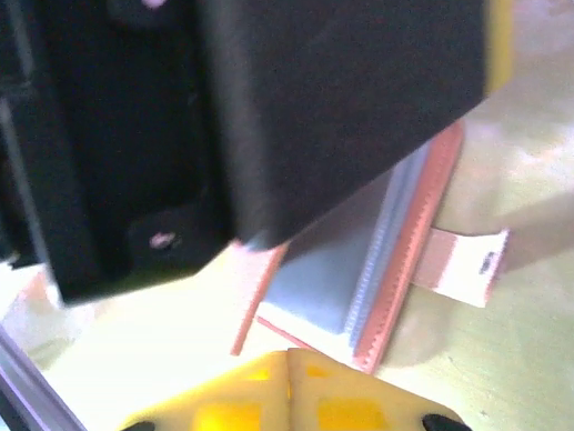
Give me the range from the camera to point (494, 210).
A) 0.049 m
B) 0.151 m
C) 0.086 m
=> B
From point (452, 397), how far is the card holder near (401, 268)?
A) 0.100 m
B) 0.046 m
C) 0.021 m
=> B
Which of these two is further from the camera: point (355, 376), the card holder near (401, 268)?
A) the card holder near (401, 268)
B) point (355, 376)
=> A
Camera distance of point (454, 18)?
A) 0.107 m
B) 0.050 m
C) 0.023 m
D) 0.230 m
=> B
Give me the depth of point (112, 167).
A) 0.072 m
B) 0.044 m
=> B
